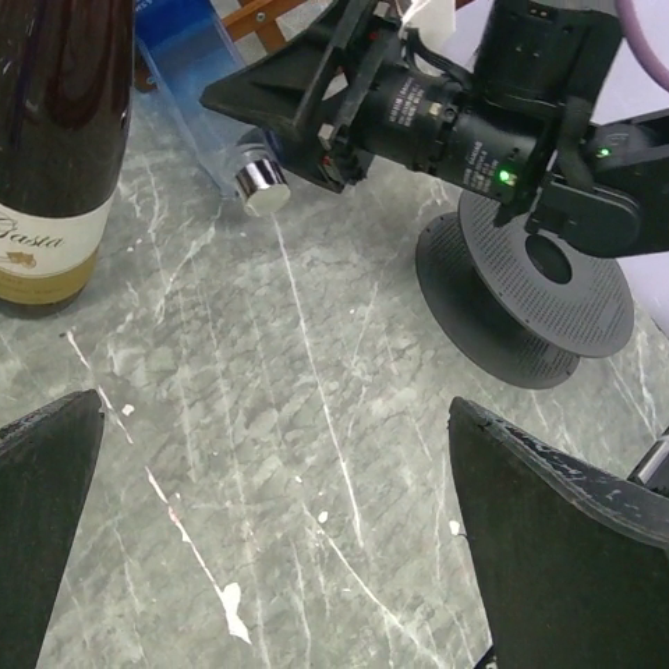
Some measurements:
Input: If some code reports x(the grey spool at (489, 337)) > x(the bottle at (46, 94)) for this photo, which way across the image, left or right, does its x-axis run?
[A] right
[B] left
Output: [A]
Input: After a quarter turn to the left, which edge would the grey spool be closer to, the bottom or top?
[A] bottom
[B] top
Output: [B]
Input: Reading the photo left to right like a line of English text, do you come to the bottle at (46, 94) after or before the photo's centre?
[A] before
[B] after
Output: [A]
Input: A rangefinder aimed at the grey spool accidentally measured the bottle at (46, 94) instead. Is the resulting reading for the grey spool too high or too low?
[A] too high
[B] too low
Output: [B]
